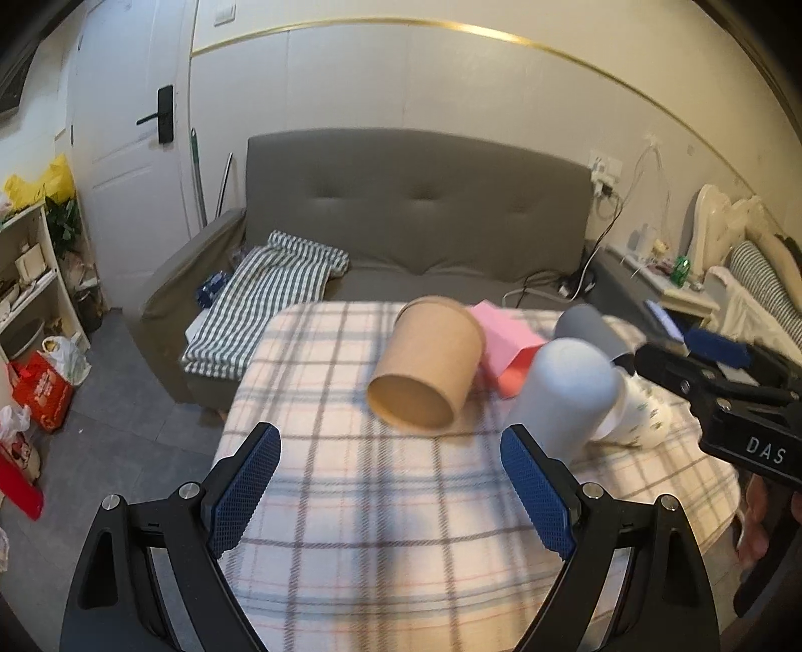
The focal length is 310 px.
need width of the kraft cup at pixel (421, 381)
Looks like 0.072 m.
